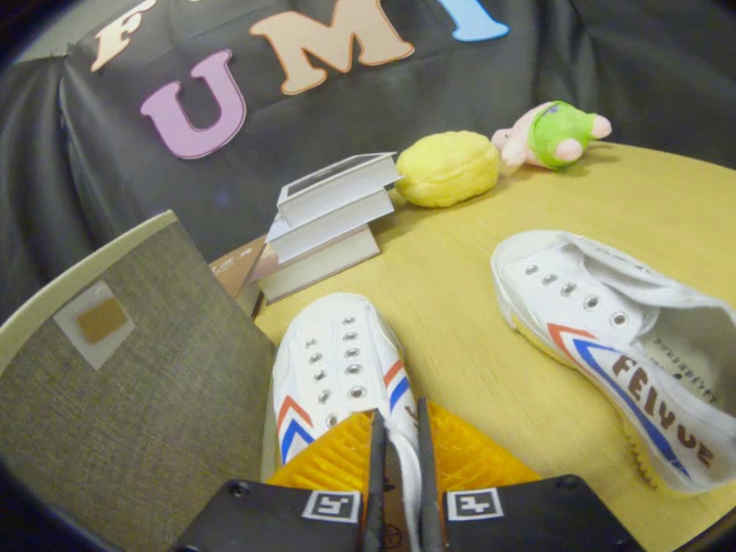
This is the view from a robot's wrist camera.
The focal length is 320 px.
- What's the distance to the spot at (295, 394) from the camera position? Roughly is fine.
- 15 cm
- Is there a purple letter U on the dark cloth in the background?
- Yes, there is.
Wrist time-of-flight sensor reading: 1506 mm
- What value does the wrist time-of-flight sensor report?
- The wrist time-of-flight sensor reports 1506 mm.
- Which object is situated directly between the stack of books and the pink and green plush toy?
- A yellow, rounded, ridged object is next to the books, between them and the plush toy.
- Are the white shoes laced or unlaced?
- The white shoes are unlaced, with their eyelets empty.
- distance the spot at (238, 285) and the worktop at (478, 350)
Roughly is fine.
- 31 cm
- What's farther from the viewpoint: the worktop at (478, 350) or the spot at (143, 381)?
- the worktop at (478, 350)
